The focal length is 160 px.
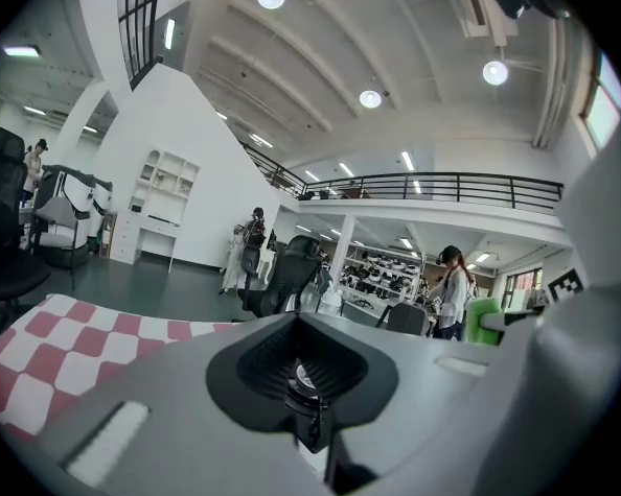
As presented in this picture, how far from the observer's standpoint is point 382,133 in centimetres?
431.3

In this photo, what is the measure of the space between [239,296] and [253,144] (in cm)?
806.8

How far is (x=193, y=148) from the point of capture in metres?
2.104

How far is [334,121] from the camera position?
17.438 feet

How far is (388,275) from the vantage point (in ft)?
12.407

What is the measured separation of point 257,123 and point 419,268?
8.368 m

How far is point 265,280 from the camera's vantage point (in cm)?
360.5

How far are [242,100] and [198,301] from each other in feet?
24.437

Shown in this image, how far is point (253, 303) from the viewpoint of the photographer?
1263 millimetres

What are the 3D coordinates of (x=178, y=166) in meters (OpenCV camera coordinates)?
(-2.301, -1.417, 1.999)

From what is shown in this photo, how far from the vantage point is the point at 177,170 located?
200.8 centimetres

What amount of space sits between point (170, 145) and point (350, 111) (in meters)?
5.924

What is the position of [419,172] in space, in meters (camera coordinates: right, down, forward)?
(2.824, -1.870, 3.360)

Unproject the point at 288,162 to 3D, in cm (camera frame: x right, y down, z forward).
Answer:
(-115.0, -456.9, 760.8)

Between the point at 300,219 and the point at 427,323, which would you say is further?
the point at 300,219

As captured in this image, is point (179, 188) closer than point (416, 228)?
Yes

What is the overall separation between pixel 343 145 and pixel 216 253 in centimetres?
573.7

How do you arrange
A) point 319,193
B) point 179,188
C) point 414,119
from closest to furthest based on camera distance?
point 179,188
point 414,119
point 319,193

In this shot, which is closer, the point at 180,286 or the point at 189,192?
the point at 180,286

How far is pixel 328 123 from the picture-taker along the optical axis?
17.867 ft

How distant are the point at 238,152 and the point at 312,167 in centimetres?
573.9

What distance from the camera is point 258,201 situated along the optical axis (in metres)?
3.353

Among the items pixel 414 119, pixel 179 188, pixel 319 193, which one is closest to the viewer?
pixel 179 188
